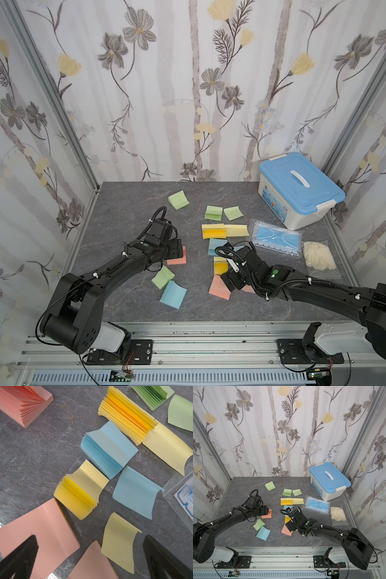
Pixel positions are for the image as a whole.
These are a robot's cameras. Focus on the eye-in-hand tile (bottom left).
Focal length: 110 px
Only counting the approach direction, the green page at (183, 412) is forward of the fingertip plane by 26cm.
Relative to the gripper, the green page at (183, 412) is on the right.
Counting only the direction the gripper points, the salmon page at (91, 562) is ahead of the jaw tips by 3cm.
